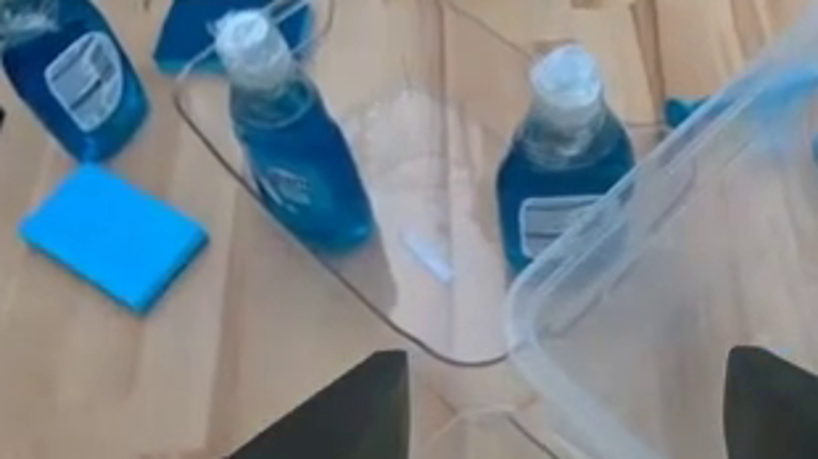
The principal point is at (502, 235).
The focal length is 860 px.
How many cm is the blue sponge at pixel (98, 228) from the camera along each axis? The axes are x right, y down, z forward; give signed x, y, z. (-24.5, -0.7, 53.2)
